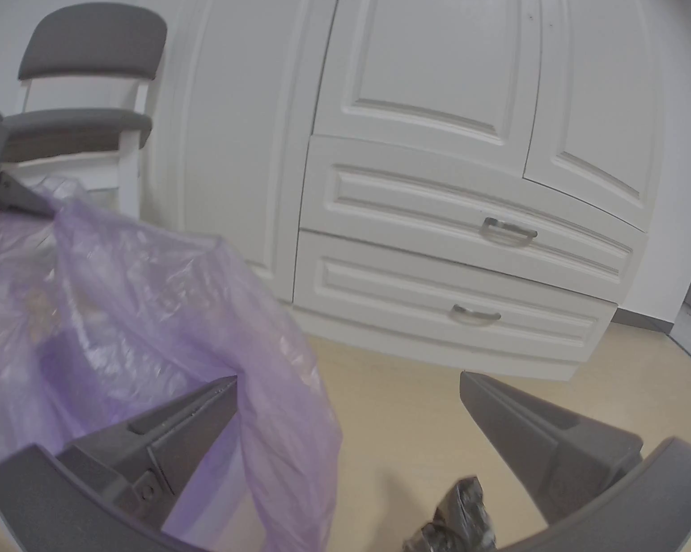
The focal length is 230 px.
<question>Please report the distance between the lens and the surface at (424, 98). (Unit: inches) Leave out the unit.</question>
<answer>13</answer>
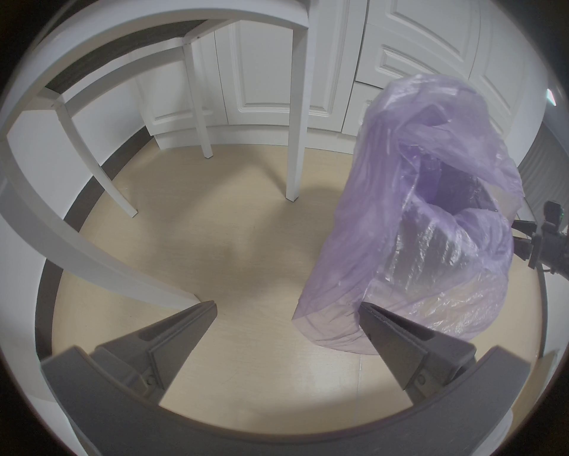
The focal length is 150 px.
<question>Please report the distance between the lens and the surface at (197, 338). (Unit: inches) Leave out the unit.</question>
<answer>3</answer>
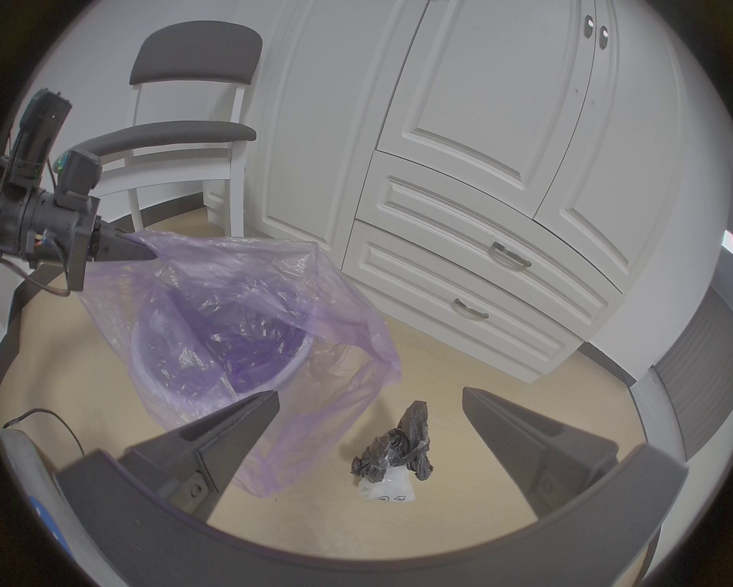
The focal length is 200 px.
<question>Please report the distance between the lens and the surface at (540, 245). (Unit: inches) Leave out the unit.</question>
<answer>14</answer>
